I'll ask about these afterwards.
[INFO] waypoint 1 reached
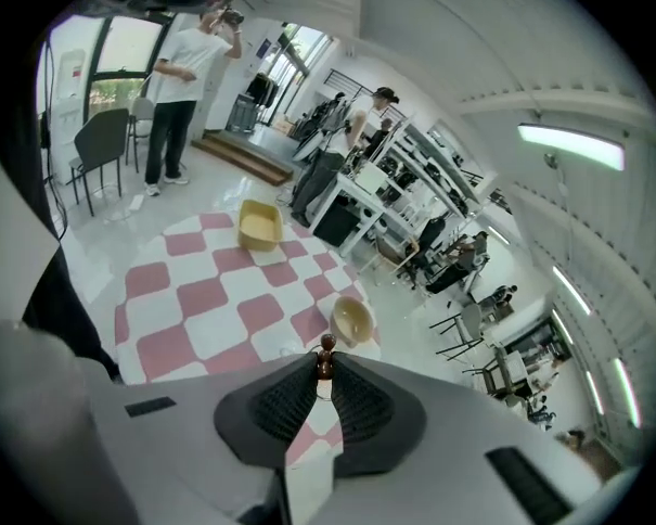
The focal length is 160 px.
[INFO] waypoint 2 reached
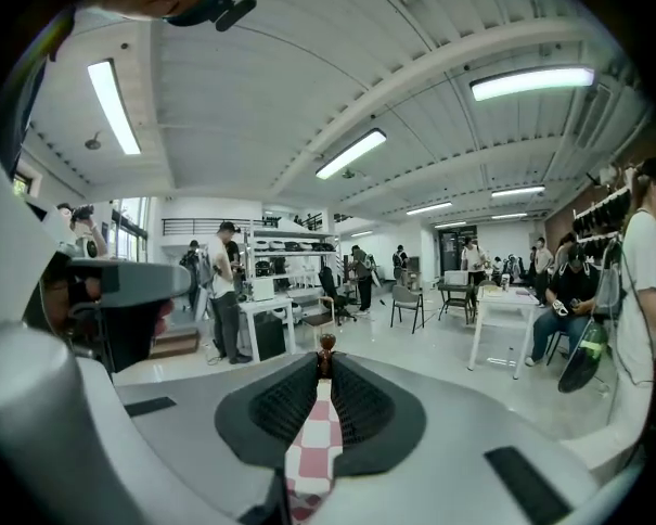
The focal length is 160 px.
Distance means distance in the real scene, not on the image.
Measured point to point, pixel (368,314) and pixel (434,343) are 1.71 m apart.
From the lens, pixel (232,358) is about 1.70 m away.
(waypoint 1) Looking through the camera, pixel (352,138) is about 1.54 m away.
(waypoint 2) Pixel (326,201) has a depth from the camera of 4.20 m.
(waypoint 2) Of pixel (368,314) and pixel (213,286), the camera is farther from pixel (368,314).
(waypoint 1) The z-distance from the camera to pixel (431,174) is 2.19 m.
